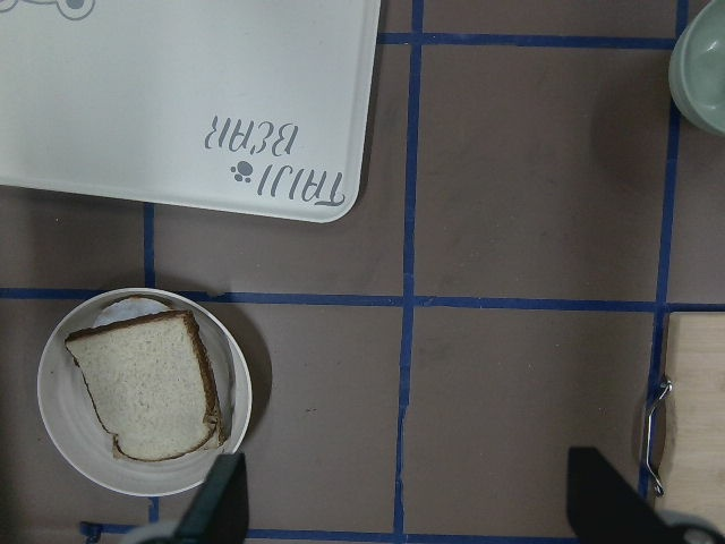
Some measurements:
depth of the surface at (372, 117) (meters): 0.481
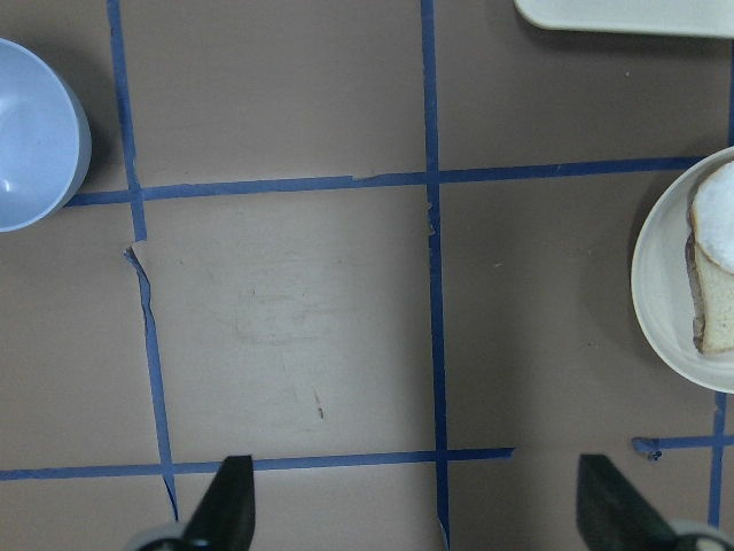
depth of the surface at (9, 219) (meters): 0.401
